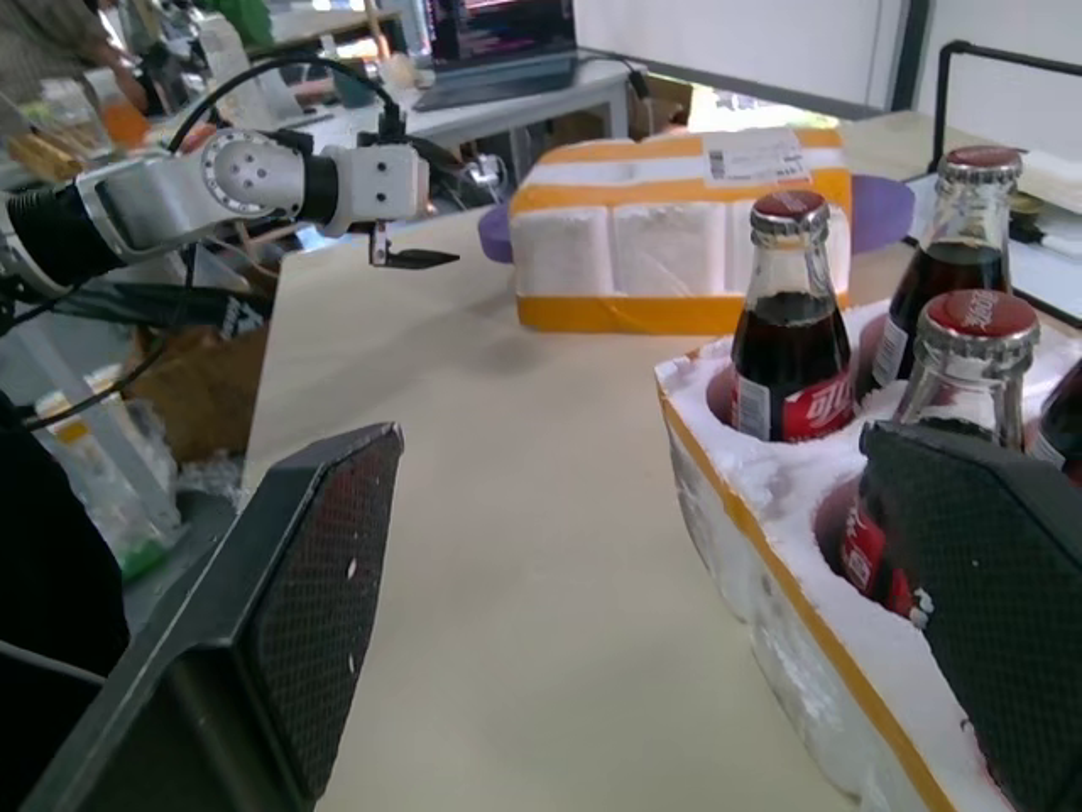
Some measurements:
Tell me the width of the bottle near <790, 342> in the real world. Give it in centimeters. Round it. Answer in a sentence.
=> Width-wise, the bottle near <790, 342> comes in at 3cm.
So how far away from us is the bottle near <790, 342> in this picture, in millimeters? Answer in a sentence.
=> The z-distance from the camera to the bottle near <790, 342> is 238mm.
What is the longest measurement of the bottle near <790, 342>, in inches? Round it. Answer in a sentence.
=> The overall length of the bottle near <790, 342> works out to 4in.
